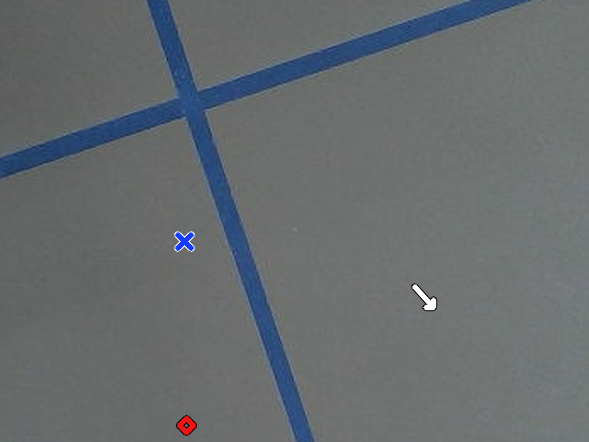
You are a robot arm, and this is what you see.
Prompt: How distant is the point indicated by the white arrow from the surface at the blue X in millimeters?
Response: The distance is about 144 mm.

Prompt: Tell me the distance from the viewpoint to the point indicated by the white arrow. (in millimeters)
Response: The depth is 445 mm.

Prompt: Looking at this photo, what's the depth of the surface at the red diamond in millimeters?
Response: The camera is 429 mm from the surface at the red diamond.

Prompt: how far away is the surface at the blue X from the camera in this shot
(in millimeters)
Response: Estimated at 413 mm.

